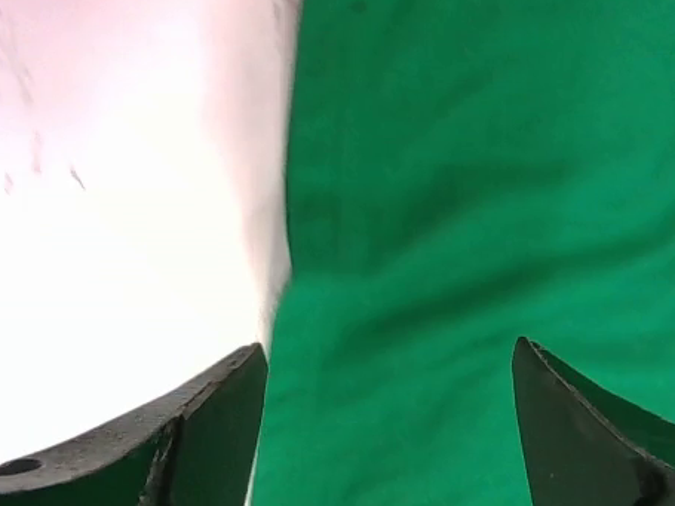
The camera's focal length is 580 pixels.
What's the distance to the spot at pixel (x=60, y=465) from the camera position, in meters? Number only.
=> 0.078
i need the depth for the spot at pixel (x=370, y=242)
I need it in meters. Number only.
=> 0.219
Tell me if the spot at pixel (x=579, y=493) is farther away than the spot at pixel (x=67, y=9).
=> No
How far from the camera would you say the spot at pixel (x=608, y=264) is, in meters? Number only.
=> 0.235
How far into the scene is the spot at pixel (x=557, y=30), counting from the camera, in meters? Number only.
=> 0.207
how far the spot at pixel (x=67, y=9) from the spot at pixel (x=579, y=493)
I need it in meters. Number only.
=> 0.196
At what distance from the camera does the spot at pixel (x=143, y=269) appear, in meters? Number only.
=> 0.216
